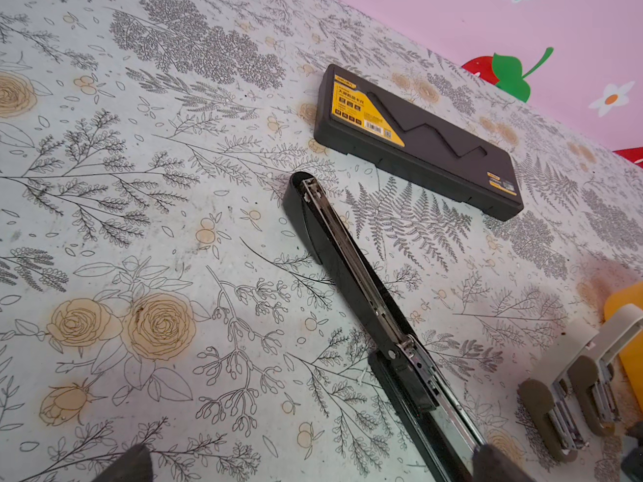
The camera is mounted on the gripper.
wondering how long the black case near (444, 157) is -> approx. 24.7 centimetres
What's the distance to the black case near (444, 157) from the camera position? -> approx. 34.9 centimetres
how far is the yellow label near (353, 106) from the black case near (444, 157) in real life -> approx. 11.2 centimetres
